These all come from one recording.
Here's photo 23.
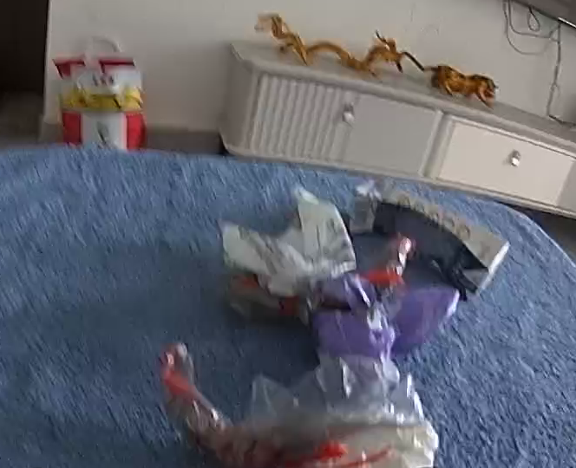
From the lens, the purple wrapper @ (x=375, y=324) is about 27 centimeters away.
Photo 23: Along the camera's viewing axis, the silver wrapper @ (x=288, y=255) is 28 centimeters out.
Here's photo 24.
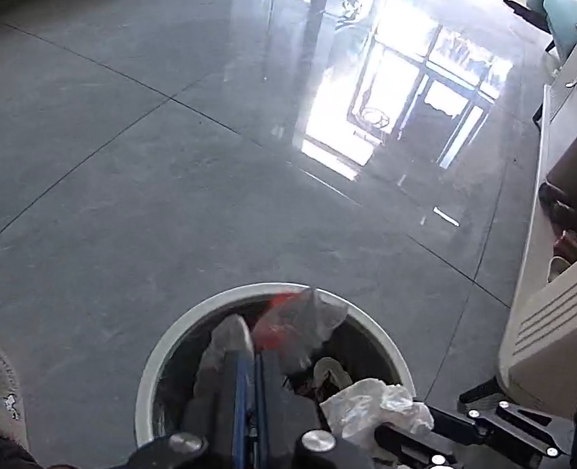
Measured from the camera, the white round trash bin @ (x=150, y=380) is 30 centimeters away.
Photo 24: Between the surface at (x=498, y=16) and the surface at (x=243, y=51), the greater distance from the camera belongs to the surface at (x=498, y=16).
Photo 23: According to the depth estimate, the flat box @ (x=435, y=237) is 41 centimeters from the camera.
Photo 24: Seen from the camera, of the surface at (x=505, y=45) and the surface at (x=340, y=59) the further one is the surface at (x=505, y=45).
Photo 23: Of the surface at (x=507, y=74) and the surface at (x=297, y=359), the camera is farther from the surface at (x=507, y=74).
